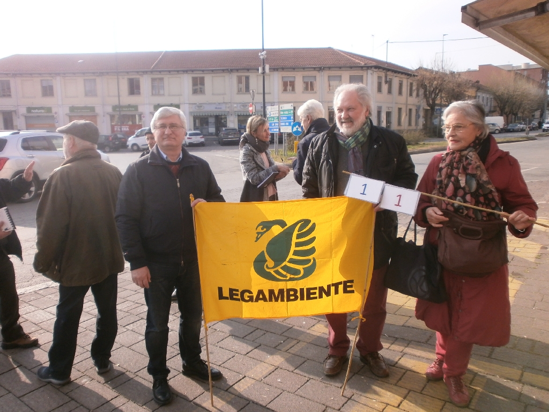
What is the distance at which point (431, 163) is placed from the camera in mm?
3041

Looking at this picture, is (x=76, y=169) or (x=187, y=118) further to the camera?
(x=187, y=118)

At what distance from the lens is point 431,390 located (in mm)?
3049

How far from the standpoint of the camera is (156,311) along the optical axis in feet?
9.96

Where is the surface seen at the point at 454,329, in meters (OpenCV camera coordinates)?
(1.19, 0.82, 2.95)

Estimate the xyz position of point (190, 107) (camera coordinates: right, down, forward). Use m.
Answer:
(-8.66, -10.09, 45.69)

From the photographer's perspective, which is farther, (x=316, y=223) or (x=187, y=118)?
(x=187, y=118)

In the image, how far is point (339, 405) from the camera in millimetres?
2891

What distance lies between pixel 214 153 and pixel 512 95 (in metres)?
48.4

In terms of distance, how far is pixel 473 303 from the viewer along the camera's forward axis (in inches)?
113

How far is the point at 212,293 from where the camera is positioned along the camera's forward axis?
306 cm

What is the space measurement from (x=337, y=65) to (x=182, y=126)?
146ft

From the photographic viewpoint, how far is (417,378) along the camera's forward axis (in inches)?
126

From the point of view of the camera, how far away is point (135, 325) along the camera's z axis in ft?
13.7

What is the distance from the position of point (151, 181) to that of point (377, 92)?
46205 mm

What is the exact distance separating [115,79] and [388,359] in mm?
47523

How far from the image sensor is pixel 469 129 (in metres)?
2.78

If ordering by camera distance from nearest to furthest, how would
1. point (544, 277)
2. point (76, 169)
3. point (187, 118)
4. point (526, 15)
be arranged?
point (526, 15)
point (76, 169)
point (544, 277)
point (187, 118)

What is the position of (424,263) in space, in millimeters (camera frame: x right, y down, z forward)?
(1007, 387, 2994)

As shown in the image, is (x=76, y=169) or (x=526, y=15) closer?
(x=526, y=15)

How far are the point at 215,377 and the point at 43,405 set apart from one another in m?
1.14

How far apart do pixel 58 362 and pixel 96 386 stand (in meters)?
0.32

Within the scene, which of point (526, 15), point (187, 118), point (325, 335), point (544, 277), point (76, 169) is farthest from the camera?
point (187, 118)
